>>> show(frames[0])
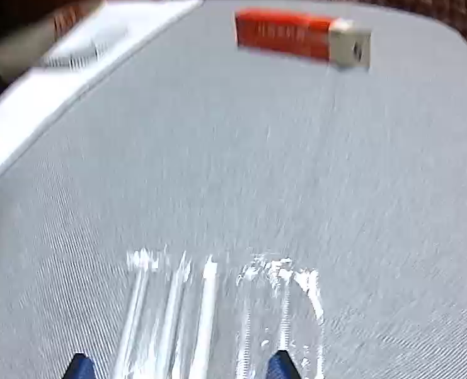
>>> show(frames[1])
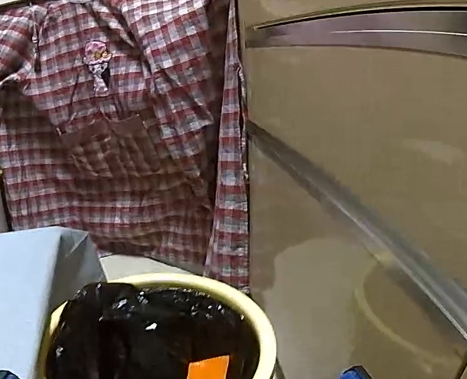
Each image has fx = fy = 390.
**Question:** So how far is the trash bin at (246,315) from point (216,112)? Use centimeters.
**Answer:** About 46.9 centimeters.

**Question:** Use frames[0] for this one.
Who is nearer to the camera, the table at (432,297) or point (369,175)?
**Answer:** The table at (432,297).

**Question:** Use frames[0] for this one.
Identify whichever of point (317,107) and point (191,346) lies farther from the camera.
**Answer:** Point (317,107).

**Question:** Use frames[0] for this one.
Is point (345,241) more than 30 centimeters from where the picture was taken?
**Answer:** Nope.

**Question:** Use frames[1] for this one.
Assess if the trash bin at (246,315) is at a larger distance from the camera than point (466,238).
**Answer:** Yep.

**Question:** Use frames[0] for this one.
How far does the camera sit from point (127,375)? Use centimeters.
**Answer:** About 12.3 centimeters.

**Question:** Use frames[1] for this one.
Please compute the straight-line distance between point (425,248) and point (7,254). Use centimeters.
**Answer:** About 55.6 centimeters.

